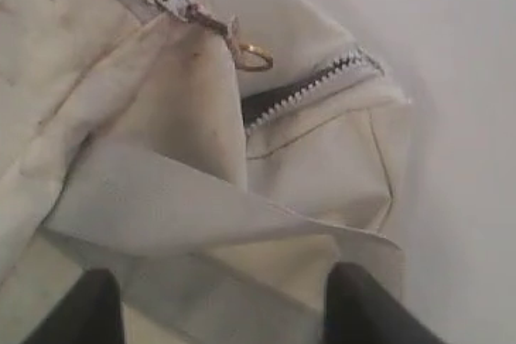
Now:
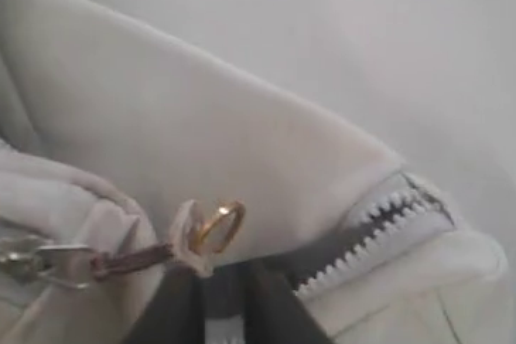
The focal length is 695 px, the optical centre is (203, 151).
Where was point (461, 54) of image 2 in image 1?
[386, 1]
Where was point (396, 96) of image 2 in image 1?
[343, 20]
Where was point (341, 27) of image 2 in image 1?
out of view
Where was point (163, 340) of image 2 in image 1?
on the gripper
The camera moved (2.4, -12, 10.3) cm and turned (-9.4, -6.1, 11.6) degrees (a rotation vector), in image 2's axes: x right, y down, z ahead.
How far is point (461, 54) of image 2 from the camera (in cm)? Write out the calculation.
Match in image 1: (386, 1)
Lens distortion: small
Without the rotation = (386, 1) rotated by (9.4, 6.1, -11.6) degrees = (431, -176)
Parallax in y = -176 - 54 = -230 px
Pixels from centre = -176 - 151 = -327 px
Depth = (focal length * move down - pixels from centre * move ahead) / parallax = (695 * (-12) - (-327) * 10.3) / (-230) = (-8340 - (-3368.1)) / (-230) = -4971.9 / (-230) = 21.6 cm
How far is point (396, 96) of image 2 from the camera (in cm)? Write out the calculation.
Match in image 1: (343, 20)
Lens distortion: small
Without the rotation = (343, 20) rotated by (9.4, 6.1, -11.6) degrees = (387, -144)
Parallax in y = -144 - 96 = -240 px
Pixels from centre = -144 - 151 = -295 px
Depth = (focal length * move down - pixels from centre * move ahead) / parallax = (695 * (-12) - (-295) * 10.3) / (-240) = (-8340 - (-3038.5)) / (-240) = -5301.5 / (-240) = 22.1 cm
